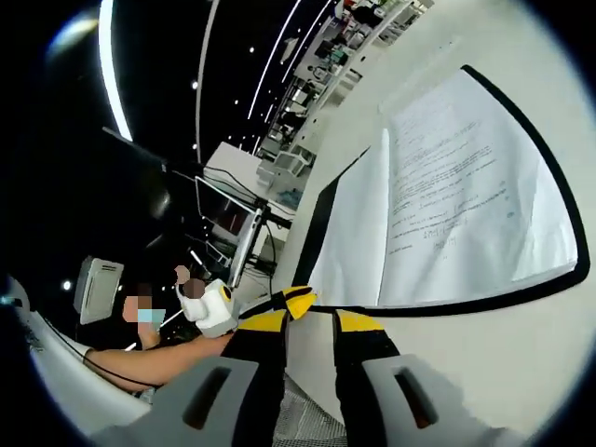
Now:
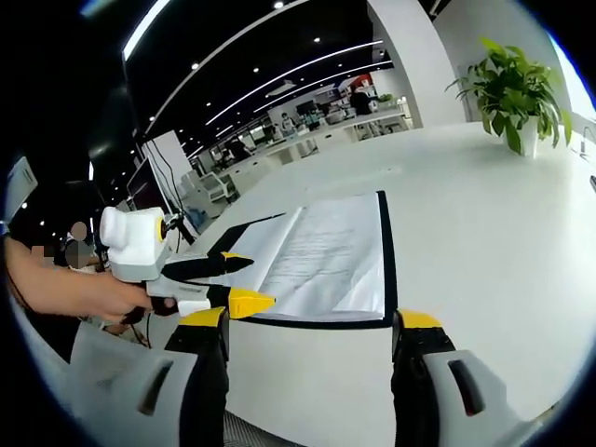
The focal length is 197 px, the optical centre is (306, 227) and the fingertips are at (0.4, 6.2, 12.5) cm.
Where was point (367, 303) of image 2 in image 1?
[558, 251]
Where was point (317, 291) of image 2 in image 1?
[474, 245]
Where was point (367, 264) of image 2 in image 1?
[529, 171]
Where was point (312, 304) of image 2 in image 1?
[475, 271]
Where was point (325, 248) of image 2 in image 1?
[451, 165]
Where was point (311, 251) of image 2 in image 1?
[434, 179]
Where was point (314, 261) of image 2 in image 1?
[446, 192]
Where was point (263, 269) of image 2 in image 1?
[378, 233]
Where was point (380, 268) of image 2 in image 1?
[547, 173]
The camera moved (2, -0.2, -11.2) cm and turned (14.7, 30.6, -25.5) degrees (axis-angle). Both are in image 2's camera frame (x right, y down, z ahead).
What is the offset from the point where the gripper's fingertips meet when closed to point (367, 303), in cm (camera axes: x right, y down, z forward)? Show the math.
Match in image 1: (558, 251)
Lens distortion: too large to triangulate
Depth: about 19.3 cm
Right of the camera: about 6.6 cm
Down from the camera: about 8.2 cm
From the fingertips = (right, down, depth) - fingertips = (6.6, 8.2, 19.3) - (0.4, 6.2, 12.5) = (6.2, 2.0, 6.8) cm
Between the fingers? no
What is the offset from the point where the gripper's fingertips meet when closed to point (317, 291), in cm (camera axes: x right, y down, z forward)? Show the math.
Match in image 1: (474, 245)
Lens distortion: too large to triangulate
Depth: about 24.2 cm
Right of the camera: about 1.4 cm
Down from the camera: about 8.2 cm
From the fingertips = (right, down, depth) - fingertips = (1.4, 8.2, 24.2) - (0.4, 6.2, 12.5) = (1.0, 2.0, 11.7) cm
Between the fingers? no
